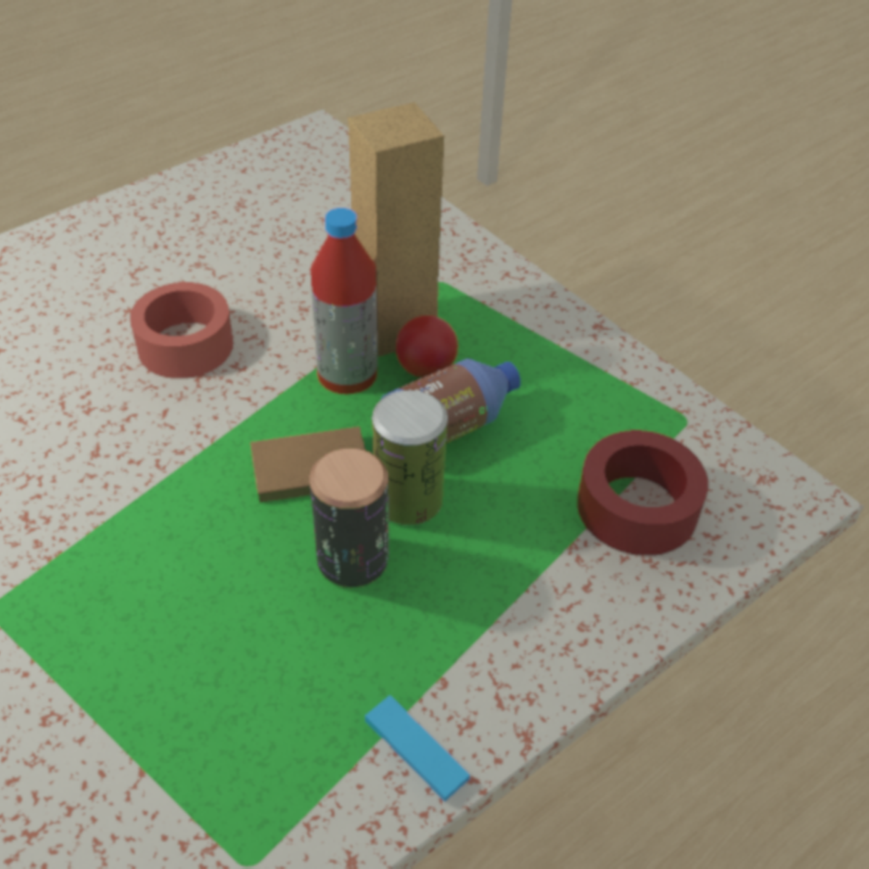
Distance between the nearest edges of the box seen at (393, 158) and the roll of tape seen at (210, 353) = 13.8 cm
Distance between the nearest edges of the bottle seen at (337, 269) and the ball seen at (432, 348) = 2.0 cm
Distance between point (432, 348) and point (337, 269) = 14.1 cm
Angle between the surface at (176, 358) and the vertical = 0°
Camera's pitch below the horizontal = 47°
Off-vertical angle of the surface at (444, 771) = 90°
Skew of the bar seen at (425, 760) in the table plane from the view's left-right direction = 46°
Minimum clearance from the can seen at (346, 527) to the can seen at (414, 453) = 2.2 cm
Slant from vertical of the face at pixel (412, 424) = 90°
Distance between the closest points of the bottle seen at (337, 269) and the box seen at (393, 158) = 0.9 cm
